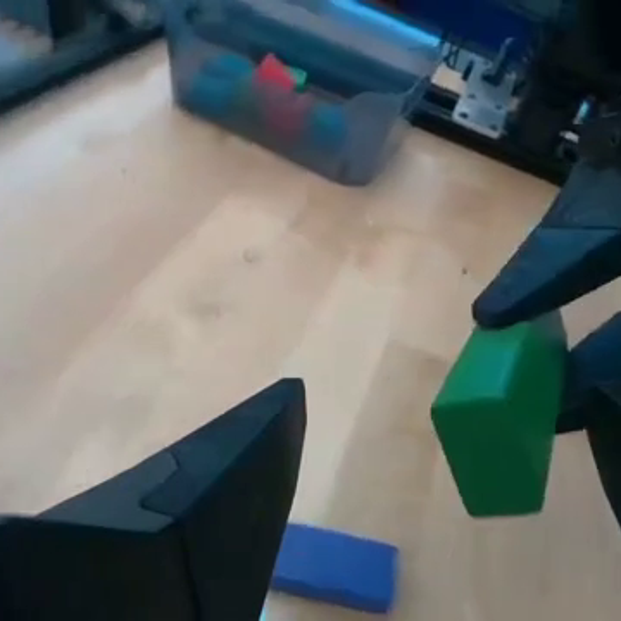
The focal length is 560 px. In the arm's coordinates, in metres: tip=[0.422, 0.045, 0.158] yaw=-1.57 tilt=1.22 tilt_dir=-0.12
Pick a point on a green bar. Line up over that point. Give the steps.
Green bar: pixel (499, 420)
Where the gripper would land: (446, 413)
Offset right in the image ≈ 0.007 m
Offset up in the image ≈ -0.006 m
Image right, in the arm's axes = (cos(yaw), sin(yaw)) = (cos(-1.57), sin(-1.57)) = (0.001, -1.000)
Image up, in the arm's axes = (-sin(yaw), cos(yaw)) = (1.000, 0.001)
Move = offset right · image right + offset up · image up = 0.007 · (0.001, -1.000) + (-0.006) · (1.000, 0.001) = (-0.006, -0.007) m
Goal = tip + move = (0.422, 0.045) + (-0.006, -0.007) = (0.416, 0.038) m
Length of the move = √((-0.006)² + (-0.007)²) = 0.009 m
Lined up before the move (within 0.02 m)? 0.009 < 0.02, so yes
